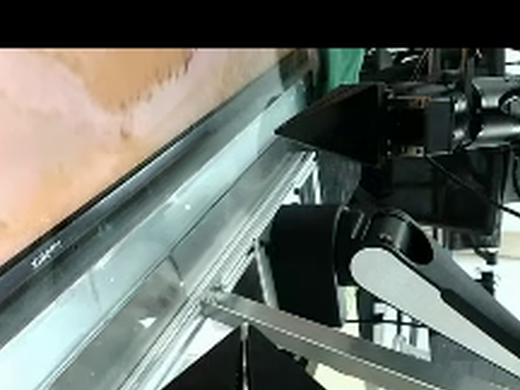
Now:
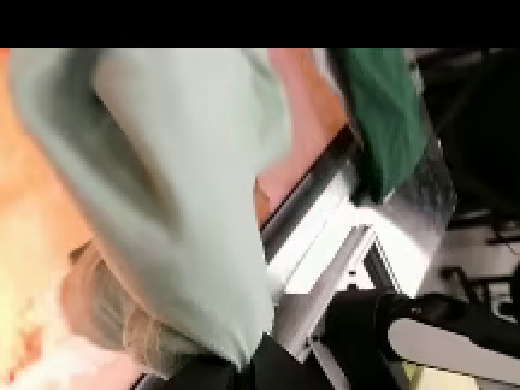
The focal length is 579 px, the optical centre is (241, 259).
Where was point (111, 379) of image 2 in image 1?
[47, 215]
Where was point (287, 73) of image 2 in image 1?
out of view
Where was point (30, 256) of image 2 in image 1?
out of view
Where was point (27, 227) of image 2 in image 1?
out of view
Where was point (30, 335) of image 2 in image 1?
out of view
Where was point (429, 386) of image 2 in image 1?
hidden
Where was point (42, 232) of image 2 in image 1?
out of view
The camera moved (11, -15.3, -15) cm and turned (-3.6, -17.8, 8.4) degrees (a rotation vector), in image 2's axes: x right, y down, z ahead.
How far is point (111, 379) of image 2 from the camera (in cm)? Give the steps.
Match in image 1: (47, 215)
Lens distortion: small
Corrected for the turn = (47, 215) rotated by (3.6, 17.8, -8.4) degrees = (226, 196)
Disparity in y = 196 − 379 = -183 px
Pixels from centre = 196 − 259 = -63 px
Depth = (focal length × move down − pixels from centre × move ahead) ÷ disparity = (579 × (-15.3) − (-63) × (-15)) ÷ (-183) = (-8858.7 − 945) ÷ (-183) = -9803.7 ÷ (-183) = 53.6 cm
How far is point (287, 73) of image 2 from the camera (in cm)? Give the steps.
Match in image 1: out of view, so can't triangulate
Depth by eye ≈ 73.1 cm
